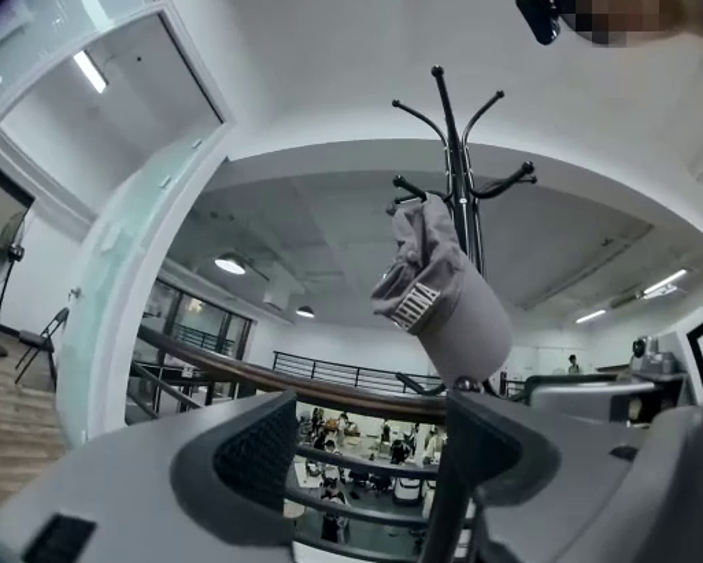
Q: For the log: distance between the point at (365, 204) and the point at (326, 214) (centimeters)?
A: 67.6 centimeters
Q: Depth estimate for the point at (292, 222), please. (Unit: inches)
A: The point at (292, 222) sits about 141.4 inches away.
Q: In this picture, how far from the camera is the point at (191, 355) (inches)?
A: It's about 29.7 inches away.
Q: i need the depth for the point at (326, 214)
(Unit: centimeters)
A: Its depth is about 325.4 centimeters.
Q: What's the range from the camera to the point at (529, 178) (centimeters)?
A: Its depth is about 35.8 centimeters.
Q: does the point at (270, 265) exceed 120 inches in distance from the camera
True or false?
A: true
